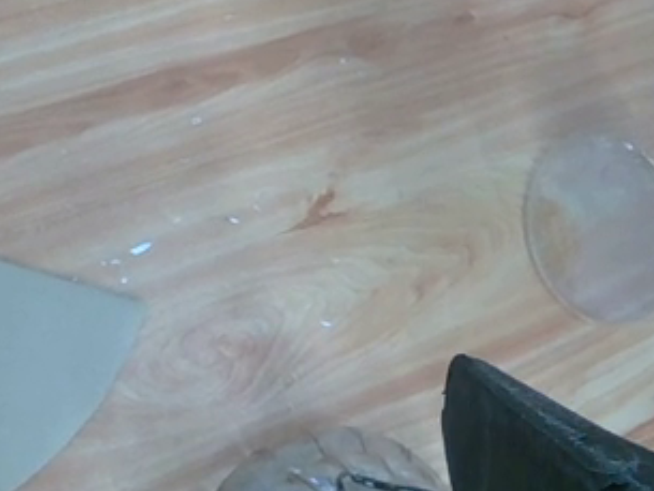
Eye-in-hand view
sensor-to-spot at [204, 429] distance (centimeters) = 33.7
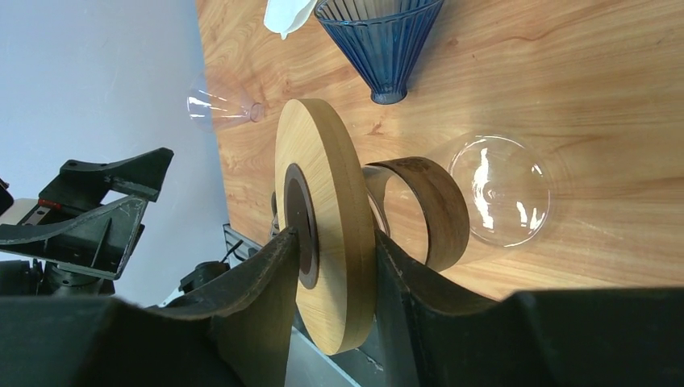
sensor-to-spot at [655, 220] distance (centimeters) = 17.4
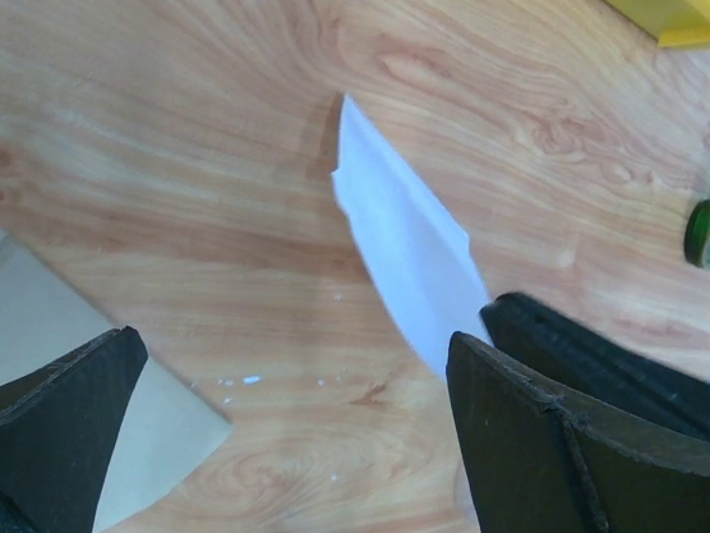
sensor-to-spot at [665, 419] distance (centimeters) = 15.1
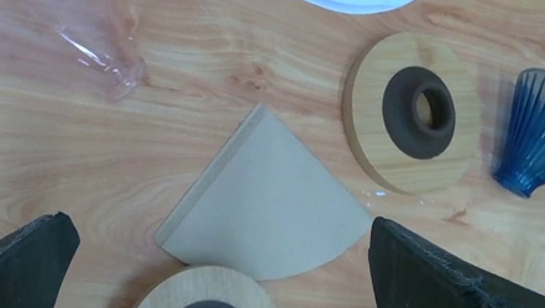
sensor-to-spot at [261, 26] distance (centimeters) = 36.4
